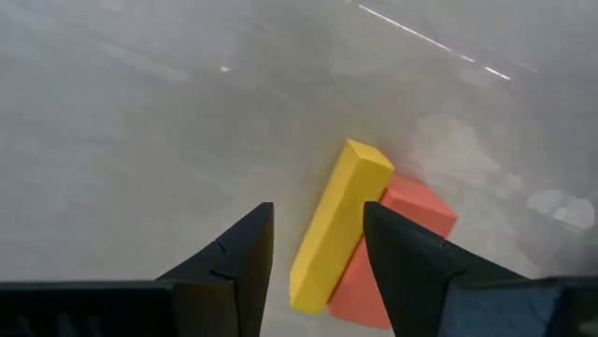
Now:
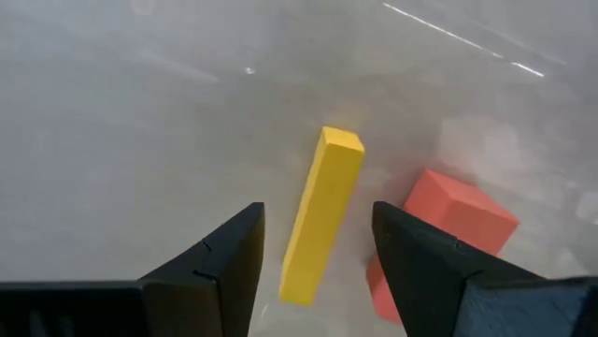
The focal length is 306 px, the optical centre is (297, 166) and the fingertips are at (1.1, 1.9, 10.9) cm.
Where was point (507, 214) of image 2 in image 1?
[447, 211]
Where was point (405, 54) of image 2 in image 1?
[377, 55]
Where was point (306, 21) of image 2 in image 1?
[279, 21]
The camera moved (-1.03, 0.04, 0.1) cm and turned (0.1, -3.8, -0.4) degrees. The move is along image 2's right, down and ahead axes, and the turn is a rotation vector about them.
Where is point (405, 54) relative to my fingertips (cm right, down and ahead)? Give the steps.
Same point in image 1: (377, 55)
Lens distortion: small
Without the rotation = (377, 55) rotated by (-0.1, 3.8, 0.4) degrees = (400, 54)
Parallax in x = 400 - 405 = -5 px, too small to triangulate
Depth by eye ~ 11.3 cm
Right of the camera = (x - centre x) * depth / focal length = (405 - 297) * 11.3 / 306 = 4.0 cm
Down from the camera = (y - centre y) * depth / focal length = (54 - 166) * 11.3 / 306 = -4.1 cm
From the fingertips = (right, down, depth) - fingertips = (4.0, -4.1, 11.3) - (1.1, 1.9, 10.9) = (2.9, -6.0, 0.4) cm
Would closing now pinch that exact spot? no
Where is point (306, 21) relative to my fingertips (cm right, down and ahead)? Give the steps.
Same point in image 1: (279, 21)
Lens distortion: small
Without the rotation = (279, 21) rotated by (-0.1, 3.8, 0.4) degrees = (300, 22)
Parallax in x = 300 - 306 = -6 px, too small to triangulate
Depth by eye ~ 11.2 cm
Right of the camera = (x - centre x) * depth / focal length = (306 - 297) * 11.2 / 306 = 0.3 cm
Down from the camera = (y - centre y) * depth / focal length = (21 - 166) * 11.2 / 306 = -5.3 cm
From the fingertips = (right, down, depth) - fingertips = (0.3, -5.3, 11.2) - (1.1, 1.9, 10.9) = (-0.8, -7.2, 0.3) cm
Would closing now pinch that exact spot? no
